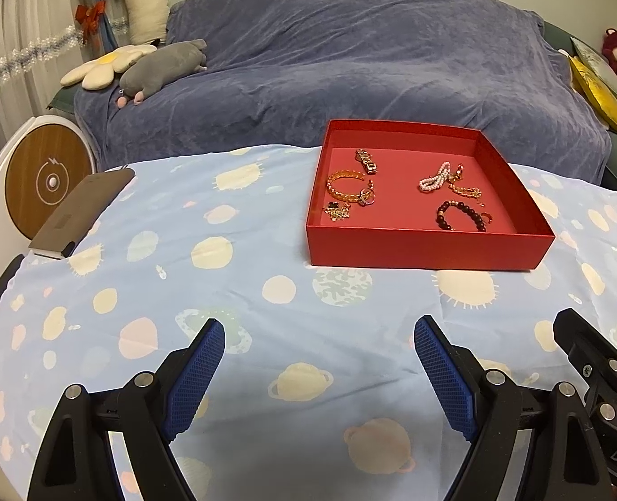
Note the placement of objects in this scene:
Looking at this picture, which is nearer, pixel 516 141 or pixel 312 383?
pixel 312 383

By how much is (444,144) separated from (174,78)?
1089 millimetres

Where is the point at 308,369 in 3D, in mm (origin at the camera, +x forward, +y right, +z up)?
(190, -1, -86)

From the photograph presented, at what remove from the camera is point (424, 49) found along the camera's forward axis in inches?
33.33

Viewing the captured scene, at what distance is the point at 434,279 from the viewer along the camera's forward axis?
23.4cm

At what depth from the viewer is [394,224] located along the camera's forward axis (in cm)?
28.5

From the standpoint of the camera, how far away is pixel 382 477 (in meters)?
0.129

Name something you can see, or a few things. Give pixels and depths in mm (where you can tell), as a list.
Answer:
- blue-covered sofa (342, 69): 791 mm
- black flower charm (336, 211): 303 mm
- pearl bracelet (438, 179)
- shallow red box (427, 246): 219 mm
- grey phone-like slab (81, 212)
- dark bead bracelet (461, 215)

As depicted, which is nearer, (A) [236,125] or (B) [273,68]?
(A) [236,125]

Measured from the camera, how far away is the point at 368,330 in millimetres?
207

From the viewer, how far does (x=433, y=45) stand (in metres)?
0.837

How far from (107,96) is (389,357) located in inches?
51.62

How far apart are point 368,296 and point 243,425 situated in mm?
144

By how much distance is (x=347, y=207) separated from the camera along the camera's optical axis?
0.308 metres

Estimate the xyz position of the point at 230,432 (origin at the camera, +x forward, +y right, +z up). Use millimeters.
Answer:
(157, -56, -126)

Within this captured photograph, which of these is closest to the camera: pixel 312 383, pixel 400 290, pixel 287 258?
pixel 312 383

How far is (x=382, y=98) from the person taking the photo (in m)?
0.701

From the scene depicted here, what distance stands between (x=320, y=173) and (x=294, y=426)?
0.796 ft
